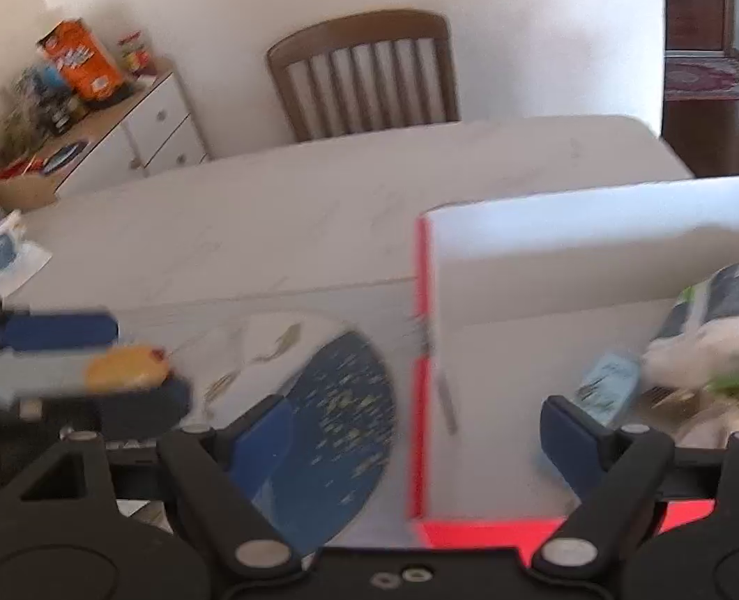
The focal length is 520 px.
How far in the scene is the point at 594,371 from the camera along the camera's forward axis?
0.30 metres

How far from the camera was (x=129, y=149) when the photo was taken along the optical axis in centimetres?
106.8

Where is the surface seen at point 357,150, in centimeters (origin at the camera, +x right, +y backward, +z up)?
(-1.8, -65.4, 19.2)

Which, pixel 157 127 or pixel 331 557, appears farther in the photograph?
pixel 157 127

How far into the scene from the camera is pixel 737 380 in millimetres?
244

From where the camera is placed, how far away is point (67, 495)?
7.5 cm

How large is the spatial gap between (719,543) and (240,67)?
1413 mm

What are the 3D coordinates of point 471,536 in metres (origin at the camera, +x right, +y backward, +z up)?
(0.039, -0.192, -0.096)

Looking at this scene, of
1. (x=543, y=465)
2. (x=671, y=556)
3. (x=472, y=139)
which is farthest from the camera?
(x=472, y=139)

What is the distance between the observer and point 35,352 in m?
0.19

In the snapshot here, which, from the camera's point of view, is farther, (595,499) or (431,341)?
(431,341)

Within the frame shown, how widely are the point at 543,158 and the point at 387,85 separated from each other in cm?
79.6

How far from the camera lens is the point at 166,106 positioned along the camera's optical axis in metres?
1.22

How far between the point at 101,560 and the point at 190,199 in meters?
0.68

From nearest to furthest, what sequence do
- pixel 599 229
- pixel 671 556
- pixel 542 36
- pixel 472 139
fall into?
pixel 671 556
pixel 599 229
pixel 472 139
pixel 542 36

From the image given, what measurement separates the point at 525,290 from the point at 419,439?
7.49 inches

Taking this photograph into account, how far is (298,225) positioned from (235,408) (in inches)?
9.22

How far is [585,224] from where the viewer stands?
0.33 metres

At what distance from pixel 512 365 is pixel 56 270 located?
625 millimetres

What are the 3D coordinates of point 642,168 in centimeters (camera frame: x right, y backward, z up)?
(29.4, -49.5, 14.3)

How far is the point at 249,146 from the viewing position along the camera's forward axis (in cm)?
141.5

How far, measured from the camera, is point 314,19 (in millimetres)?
1142
